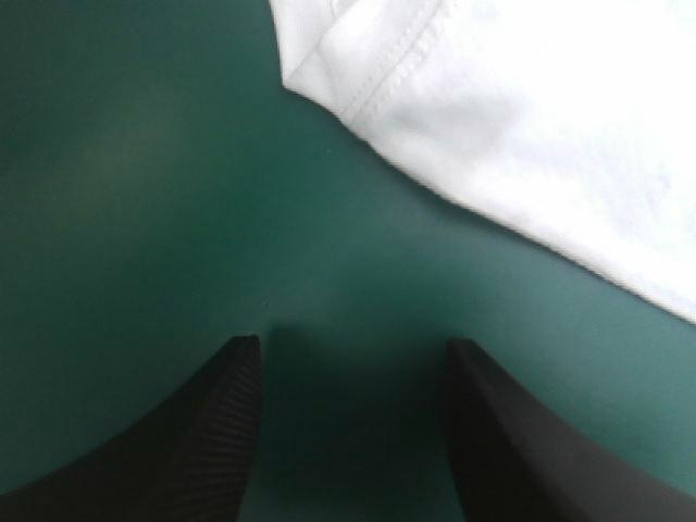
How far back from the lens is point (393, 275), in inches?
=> 4.9
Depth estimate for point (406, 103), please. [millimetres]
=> 112
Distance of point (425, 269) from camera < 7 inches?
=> yes
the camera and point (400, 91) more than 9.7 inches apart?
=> no
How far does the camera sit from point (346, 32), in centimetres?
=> 11.7
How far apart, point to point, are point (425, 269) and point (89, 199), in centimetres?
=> 8.5
